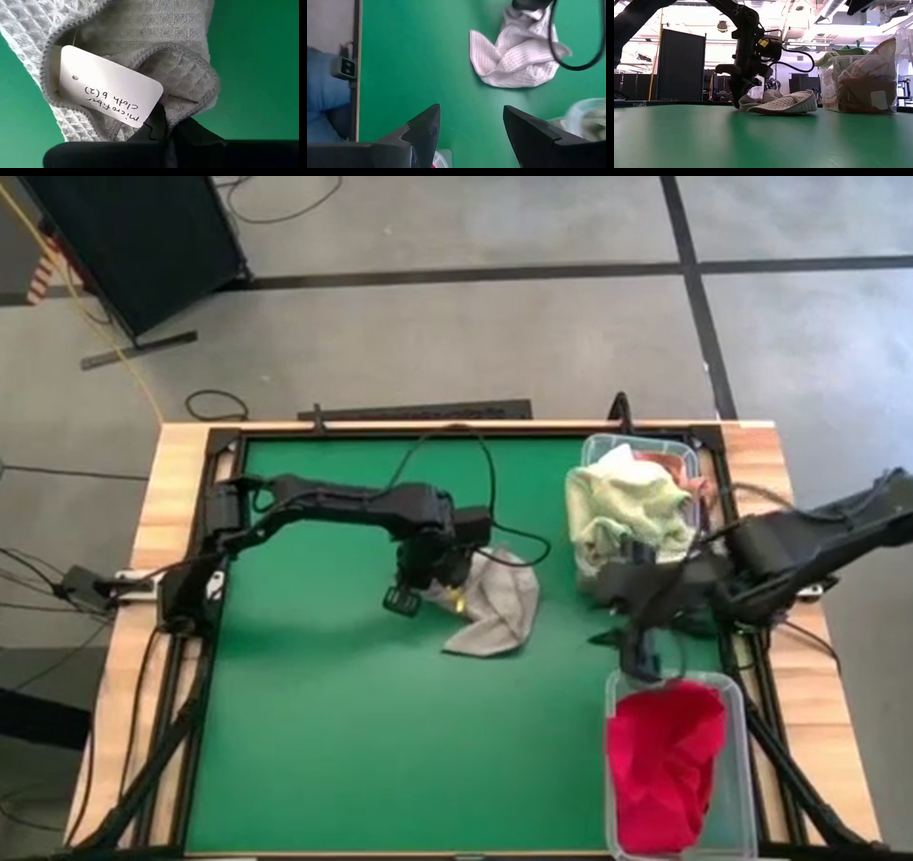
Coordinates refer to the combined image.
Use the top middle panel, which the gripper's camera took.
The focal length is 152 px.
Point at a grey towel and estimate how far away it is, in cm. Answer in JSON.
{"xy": [518, 53], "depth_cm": 32.7}
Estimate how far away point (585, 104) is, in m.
0.171
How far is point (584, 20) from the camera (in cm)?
33.9
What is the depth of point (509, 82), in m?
0.316
